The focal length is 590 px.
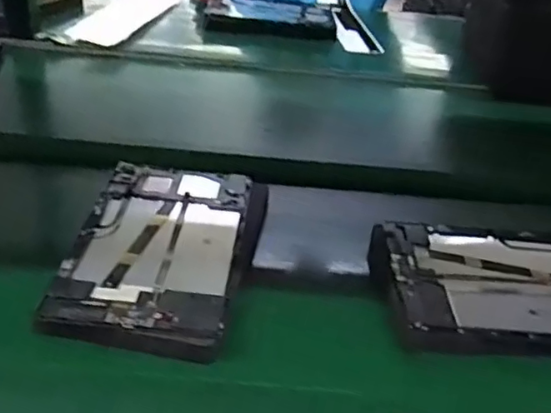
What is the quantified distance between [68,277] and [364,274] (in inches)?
11.30

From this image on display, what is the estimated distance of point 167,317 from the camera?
0.47m

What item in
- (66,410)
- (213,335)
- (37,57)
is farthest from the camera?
(37,57)

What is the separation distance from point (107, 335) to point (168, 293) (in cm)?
6.1

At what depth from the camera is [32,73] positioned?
1017 millimetres

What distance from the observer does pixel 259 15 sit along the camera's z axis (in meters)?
1.13

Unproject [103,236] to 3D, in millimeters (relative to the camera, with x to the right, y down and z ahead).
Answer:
(-163, 28, 554)

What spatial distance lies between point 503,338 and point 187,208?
320 mm

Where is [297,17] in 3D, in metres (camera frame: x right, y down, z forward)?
(0.040, -0.353, 1.092)

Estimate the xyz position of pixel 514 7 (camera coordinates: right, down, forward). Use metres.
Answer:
(0.355, -0.296, 0.874)

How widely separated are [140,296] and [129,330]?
1.39 inches

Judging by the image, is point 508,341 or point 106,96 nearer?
point 508,341

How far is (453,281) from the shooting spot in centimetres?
53.5

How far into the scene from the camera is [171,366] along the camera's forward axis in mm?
453

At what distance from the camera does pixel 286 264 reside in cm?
60.4

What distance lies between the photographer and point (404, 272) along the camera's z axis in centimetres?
53.9

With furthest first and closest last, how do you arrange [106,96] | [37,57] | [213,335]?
1. [106,96]
2. [37,57]
3. [213,335]

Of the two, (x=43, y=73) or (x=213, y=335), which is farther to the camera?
(x=43, y=73)

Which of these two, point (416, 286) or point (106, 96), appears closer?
point (416, 286)

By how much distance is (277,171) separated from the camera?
2.357 feet

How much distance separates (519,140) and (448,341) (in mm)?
634

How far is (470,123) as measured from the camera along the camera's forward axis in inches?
40.74

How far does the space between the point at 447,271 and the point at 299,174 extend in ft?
0.79
